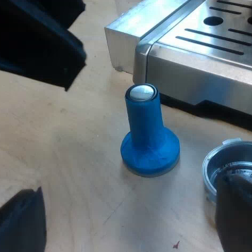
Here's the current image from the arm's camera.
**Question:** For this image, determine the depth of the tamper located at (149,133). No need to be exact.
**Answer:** roughly 25 cm

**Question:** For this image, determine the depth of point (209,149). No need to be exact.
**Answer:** roughly 28 cm

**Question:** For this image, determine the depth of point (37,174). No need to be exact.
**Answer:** roughly 29 cm

